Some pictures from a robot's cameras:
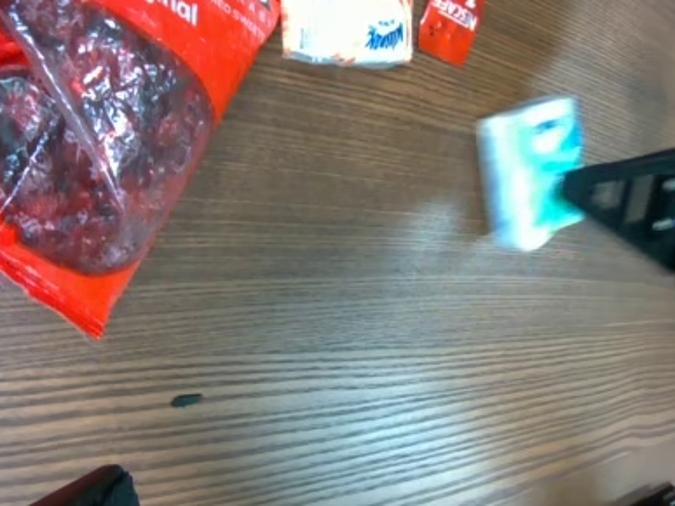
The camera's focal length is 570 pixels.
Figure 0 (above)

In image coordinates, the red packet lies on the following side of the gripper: right.
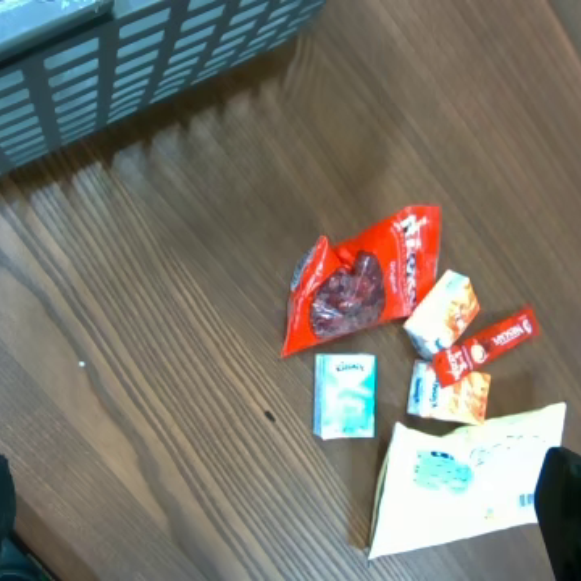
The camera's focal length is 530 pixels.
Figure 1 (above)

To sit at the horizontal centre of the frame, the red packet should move left.
